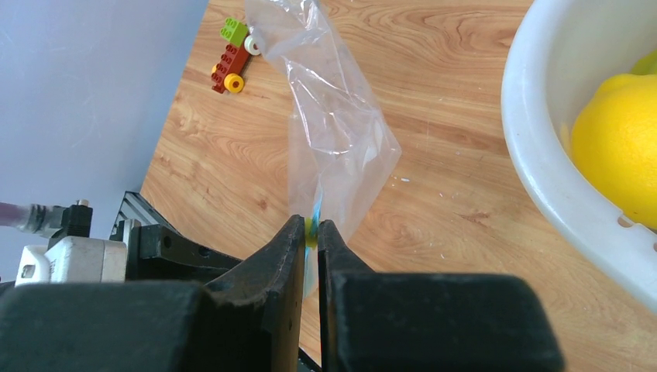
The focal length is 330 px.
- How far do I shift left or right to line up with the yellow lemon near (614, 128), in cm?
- 15.5 cm to the right.
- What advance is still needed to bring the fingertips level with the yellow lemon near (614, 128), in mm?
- 49 mm.
